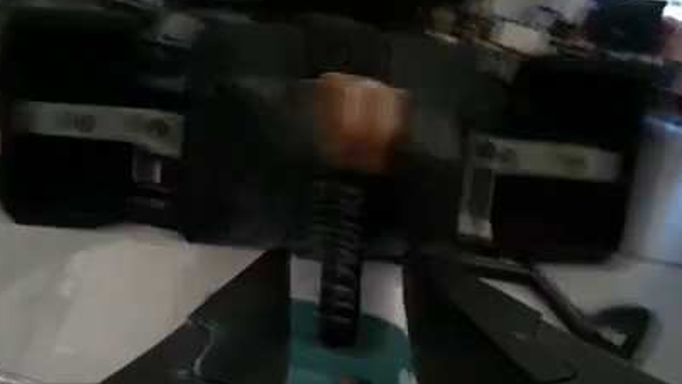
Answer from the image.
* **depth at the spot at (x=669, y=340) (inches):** 100.1
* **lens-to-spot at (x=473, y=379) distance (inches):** 3.0
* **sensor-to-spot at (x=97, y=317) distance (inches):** 16.4
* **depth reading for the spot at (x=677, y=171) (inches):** 194.7
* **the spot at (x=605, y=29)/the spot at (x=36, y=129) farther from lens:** spot at (x=605, y=29)
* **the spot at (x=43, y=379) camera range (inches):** 13.6
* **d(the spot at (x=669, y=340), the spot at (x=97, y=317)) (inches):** 107.4
